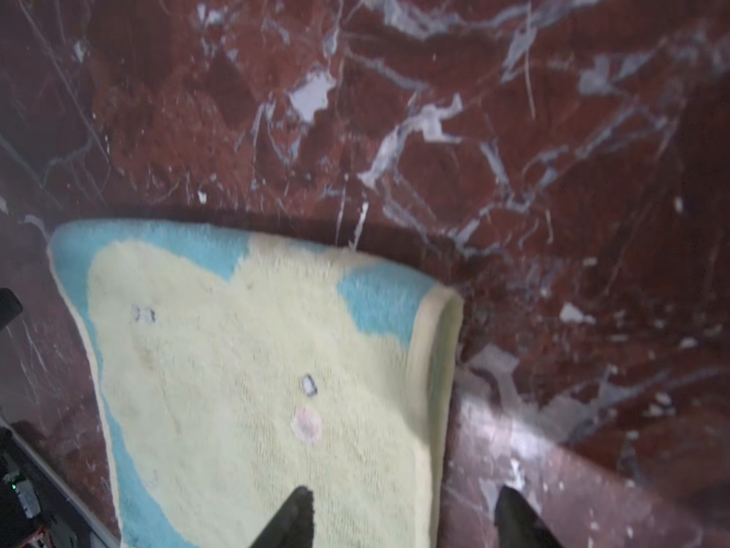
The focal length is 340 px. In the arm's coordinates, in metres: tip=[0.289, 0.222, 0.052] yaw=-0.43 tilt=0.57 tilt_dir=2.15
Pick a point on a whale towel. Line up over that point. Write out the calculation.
Whale towel: pixel (252, 395)
Spot straight below the gripper: (436, 448)
Gap right in the image ≈ -0.099 m
Gap up in the image ≈ -0.005 m, ignoring height (the point only appears above the landing spot because of the viewpoint)
Image right, in the arm's axes = (cos(yaw), sin(yaw)) = (cos(-0.43), sin(-0.43)) = (0.909, -0.417)
Image up, in the arm's axes = (-sin(yaw), cos(yaw)) = (0.417, 0.909)
Move = gap right × image right + gap up × image up = -0.099 × (0.909, -0.417) + (-0.005) × (0.417, 0.909) = (-0.092, 0.037) m
New position = tip + move = (0.289, 0.222) + (-0.092, 0.037) = (0.197, 0.259) m
Distance to move = √((-0.092)² + 0.037²) = 0.099 m
Lined up before the move (within 0.02 m)? 0.099 ≥ 0.02, so no
